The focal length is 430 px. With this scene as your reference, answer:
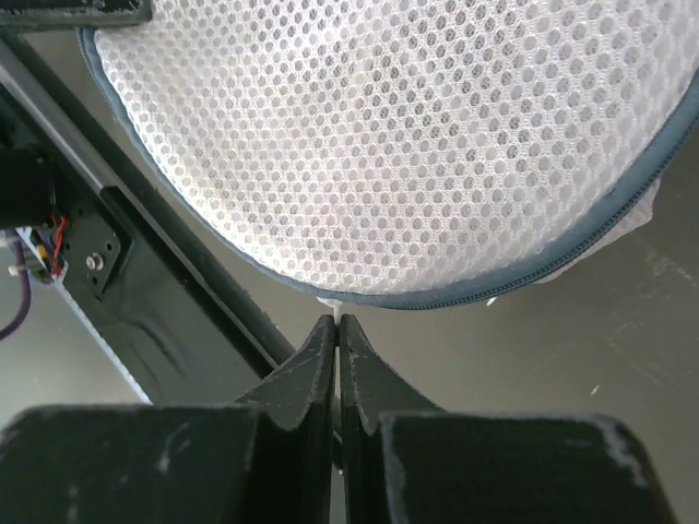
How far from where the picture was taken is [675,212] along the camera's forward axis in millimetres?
168

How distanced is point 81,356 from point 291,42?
400 millimetres

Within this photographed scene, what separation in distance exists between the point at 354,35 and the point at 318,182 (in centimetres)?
4.0

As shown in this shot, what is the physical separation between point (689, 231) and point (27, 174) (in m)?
0.419

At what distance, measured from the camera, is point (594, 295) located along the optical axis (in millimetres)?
189

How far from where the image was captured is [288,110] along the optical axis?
0.120 metres

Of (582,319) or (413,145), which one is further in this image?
(582,319)

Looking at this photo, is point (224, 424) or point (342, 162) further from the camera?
point (342, 162)

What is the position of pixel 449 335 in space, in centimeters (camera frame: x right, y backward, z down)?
(5.3, -22.6, 3.7)

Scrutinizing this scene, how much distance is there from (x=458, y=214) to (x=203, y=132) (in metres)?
0.082

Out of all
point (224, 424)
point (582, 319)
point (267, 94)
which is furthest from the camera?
point (582, 319)

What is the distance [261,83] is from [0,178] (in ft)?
0.979

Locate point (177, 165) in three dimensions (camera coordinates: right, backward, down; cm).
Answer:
(-5.5, -13.6, -3.2)

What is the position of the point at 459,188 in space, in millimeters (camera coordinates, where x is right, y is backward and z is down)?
(28, -108, -20)

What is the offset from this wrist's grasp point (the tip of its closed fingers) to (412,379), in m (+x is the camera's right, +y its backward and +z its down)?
(0.039, -0.094, 0.044)

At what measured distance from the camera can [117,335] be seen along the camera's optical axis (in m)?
0.364

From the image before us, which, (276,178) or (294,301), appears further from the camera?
(294,301)

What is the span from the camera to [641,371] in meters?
0.187

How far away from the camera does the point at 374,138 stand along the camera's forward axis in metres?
0.114

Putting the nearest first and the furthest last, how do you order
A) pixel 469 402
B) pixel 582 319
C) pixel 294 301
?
pixel 582 319 → pixel 469 402 → pixel 294 301

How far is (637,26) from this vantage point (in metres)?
0.094

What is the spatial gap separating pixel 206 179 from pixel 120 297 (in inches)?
10.54

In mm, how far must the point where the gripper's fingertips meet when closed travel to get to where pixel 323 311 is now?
112

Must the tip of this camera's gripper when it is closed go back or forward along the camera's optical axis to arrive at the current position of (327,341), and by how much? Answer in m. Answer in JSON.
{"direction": "back", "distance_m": 0.035}

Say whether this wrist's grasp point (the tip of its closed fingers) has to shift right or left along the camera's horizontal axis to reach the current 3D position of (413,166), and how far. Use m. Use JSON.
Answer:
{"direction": "right", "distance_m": 0.020}

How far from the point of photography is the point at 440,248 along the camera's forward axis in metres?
0.111

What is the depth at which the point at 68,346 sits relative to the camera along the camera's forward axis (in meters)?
0.411
